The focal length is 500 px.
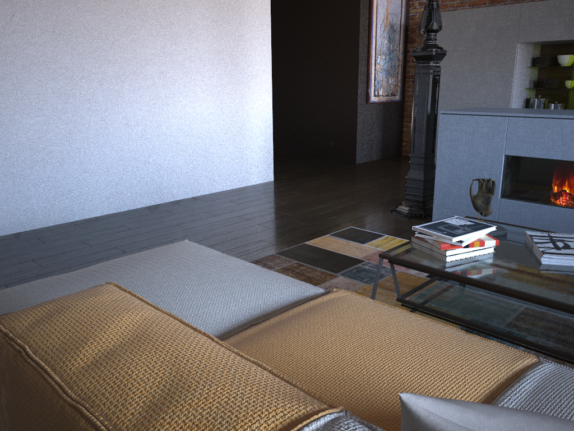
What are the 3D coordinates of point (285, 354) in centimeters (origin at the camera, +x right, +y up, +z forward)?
(0, -34, 123)

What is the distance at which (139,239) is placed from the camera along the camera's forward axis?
3484 mm

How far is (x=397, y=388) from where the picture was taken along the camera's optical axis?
3.55 feet

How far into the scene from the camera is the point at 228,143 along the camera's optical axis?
4.93m

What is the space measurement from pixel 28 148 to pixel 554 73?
5.47 metres

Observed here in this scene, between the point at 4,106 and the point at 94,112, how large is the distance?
643mm

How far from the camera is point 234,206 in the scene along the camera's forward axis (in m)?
4.38

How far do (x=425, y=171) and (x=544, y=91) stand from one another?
288 cm

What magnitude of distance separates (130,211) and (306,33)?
3786 mm

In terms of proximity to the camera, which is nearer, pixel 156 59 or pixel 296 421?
pixel 296 421

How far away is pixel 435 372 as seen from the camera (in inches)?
44.8

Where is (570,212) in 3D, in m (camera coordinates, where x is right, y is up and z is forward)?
(1.76, 0.04, 3.09)

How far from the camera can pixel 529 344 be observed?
1637 millimetres

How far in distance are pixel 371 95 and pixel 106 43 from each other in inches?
140

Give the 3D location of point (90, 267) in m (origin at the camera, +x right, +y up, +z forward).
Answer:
(-0.76, -0.19, 1.92)

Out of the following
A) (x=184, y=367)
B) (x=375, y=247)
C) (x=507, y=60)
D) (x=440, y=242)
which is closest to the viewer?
(x=184, y=367)

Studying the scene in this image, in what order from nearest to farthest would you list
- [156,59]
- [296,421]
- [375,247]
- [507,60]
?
[296,421]
[375,247]
[156,59]
[507,60]

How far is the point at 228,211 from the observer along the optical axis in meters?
4.19

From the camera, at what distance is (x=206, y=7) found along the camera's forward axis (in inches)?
176

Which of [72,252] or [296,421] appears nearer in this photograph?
[296,421]

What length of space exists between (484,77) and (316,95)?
2.18 metres

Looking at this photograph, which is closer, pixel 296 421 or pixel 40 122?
pixel 296 421

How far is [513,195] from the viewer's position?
333 centimetres
